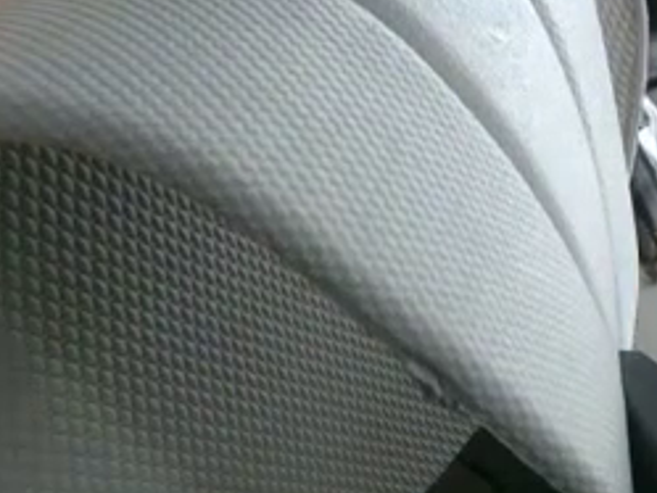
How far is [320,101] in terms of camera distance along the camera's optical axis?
0.074 metres

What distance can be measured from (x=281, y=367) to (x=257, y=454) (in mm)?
13

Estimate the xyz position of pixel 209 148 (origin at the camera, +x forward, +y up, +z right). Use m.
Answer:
(0.067, 0.007, -0.008)

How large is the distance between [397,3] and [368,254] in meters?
0.029

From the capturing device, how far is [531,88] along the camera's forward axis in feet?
0.316

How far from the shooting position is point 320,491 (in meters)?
0.131

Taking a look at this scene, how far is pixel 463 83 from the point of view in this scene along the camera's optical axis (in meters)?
0.086

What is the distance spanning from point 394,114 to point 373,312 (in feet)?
0.065

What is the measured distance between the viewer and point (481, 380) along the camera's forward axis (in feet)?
0.227

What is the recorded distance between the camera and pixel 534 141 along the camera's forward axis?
0.092m

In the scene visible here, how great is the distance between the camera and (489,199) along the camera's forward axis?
0.082 meters

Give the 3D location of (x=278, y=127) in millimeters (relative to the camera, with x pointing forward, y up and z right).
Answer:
(71, 9, -4)

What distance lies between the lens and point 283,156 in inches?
2.75

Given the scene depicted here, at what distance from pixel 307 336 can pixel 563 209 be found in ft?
0.174

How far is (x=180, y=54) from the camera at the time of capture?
0.238 feet

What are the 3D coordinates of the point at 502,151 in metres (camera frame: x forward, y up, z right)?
(0.086, 0.010, 0.018)

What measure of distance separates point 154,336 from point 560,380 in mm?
65
